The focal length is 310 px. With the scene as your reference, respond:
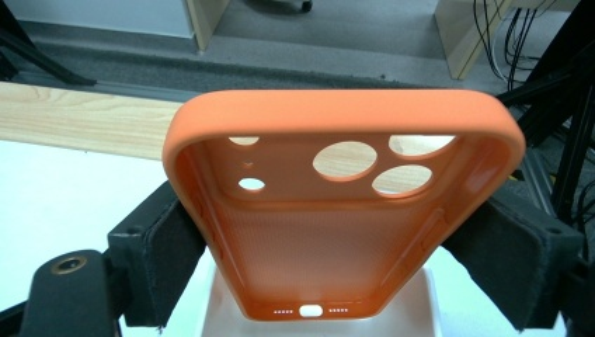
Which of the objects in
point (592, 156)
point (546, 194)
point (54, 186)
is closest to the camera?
point (54, 186)

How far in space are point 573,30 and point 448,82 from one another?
1.752 feet

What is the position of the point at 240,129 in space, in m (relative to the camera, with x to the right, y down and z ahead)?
(-0.010, -0.007, 0.054)

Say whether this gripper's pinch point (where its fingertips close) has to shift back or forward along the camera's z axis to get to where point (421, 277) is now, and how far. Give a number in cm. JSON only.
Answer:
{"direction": "forward", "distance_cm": 2.1}

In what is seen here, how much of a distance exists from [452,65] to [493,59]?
0.16 meters

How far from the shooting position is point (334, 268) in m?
0.12

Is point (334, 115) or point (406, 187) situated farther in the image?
point (406, 187)

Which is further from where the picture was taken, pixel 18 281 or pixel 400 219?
pixel 18 281

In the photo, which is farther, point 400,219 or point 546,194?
point 546,194

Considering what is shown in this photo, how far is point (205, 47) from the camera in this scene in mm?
1438

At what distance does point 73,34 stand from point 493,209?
5.970 ft

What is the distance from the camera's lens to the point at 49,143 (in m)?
0.31

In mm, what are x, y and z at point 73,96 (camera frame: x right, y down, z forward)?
(-261, -84, 354)

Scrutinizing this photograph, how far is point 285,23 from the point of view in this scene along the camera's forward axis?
62.35 inches

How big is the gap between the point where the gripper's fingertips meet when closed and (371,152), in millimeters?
202

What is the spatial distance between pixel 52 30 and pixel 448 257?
72.25 inches

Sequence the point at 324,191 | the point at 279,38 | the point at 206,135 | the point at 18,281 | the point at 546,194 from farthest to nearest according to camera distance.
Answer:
the point at 279,38 > the point at 546,194 > the point at 18,281 > the point at 324,191 > the point at 206,135

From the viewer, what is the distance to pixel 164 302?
0.07 metres

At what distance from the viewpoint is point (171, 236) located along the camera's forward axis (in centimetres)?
7.2

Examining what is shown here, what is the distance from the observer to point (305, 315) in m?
0.17

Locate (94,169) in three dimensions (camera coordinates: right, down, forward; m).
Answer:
(-0.182, 0.001, 0.272)

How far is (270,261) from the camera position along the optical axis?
0.12 metres

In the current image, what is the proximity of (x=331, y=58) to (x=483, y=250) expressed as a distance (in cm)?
145.3

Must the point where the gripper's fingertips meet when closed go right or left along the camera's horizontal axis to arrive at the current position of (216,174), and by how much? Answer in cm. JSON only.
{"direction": "left", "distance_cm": 2.9}

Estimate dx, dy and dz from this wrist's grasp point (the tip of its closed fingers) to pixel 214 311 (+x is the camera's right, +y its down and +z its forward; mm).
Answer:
(-42, 51, 11)

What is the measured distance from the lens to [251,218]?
0.288 feet
